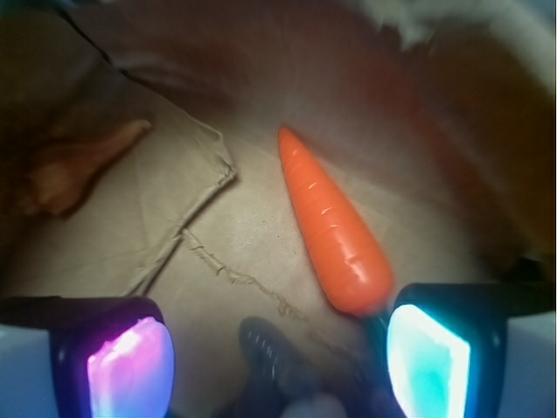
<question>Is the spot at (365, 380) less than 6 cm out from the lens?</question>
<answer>No</answer>
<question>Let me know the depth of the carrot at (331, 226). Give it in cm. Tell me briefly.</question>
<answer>Depth: 12.4 cm.</answer>
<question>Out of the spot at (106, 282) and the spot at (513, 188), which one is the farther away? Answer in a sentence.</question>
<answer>The spot at (106, 282) is deeper.</answer>
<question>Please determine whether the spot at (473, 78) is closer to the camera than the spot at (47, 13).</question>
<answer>Yes</answer>
